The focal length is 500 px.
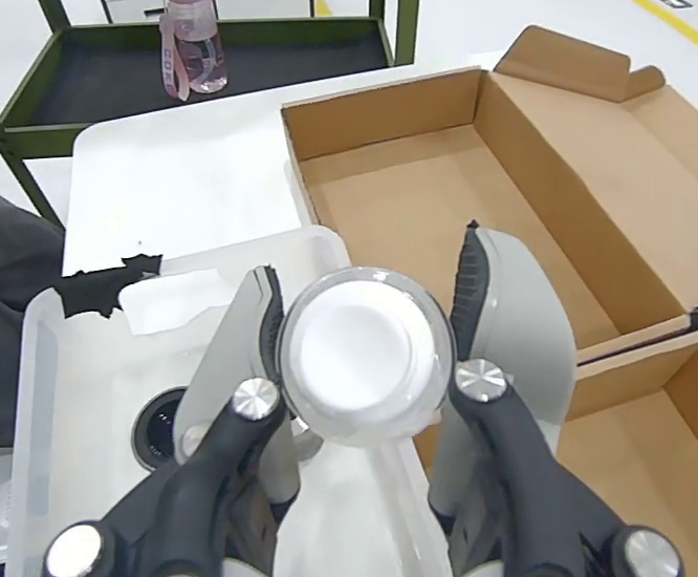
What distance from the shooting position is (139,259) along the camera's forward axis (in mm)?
320

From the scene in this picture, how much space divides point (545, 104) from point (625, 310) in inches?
8.86

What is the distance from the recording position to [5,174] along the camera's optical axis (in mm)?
1411

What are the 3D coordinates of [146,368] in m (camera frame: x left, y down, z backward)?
(0.156, 0.061, -0.395)

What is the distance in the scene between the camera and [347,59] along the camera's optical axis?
3.139 ft

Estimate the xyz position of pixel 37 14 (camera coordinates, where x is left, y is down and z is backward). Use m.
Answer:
(1.273, -1.112, -2.020)

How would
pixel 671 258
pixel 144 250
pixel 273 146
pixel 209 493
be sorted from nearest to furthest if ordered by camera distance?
pixel 209 493
pixel 671 258
pixel 144 250
pixel 273 146

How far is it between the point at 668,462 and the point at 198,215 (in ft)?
1.444

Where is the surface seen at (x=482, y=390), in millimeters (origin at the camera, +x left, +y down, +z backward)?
(-23, 18, -88)

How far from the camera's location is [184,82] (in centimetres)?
90.3

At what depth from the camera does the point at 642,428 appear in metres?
0.338

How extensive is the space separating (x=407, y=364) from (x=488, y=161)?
446 millimetres

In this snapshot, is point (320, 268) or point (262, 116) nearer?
point (320, 268)

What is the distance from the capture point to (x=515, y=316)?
0.102m

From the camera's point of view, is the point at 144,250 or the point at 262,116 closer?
the point at 144,250

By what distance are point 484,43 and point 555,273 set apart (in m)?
1.636

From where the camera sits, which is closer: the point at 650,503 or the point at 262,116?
the point at 650,503

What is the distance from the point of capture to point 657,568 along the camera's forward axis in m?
0.065

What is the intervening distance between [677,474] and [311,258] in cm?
28.9

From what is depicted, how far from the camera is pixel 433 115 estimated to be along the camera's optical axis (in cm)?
51.5

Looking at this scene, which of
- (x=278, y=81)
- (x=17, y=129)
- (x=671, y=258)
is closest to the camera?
(x=671, y=258)

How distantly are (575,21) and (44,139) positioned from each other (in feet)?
6.277

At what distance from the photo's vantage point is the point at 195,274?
33.6cm
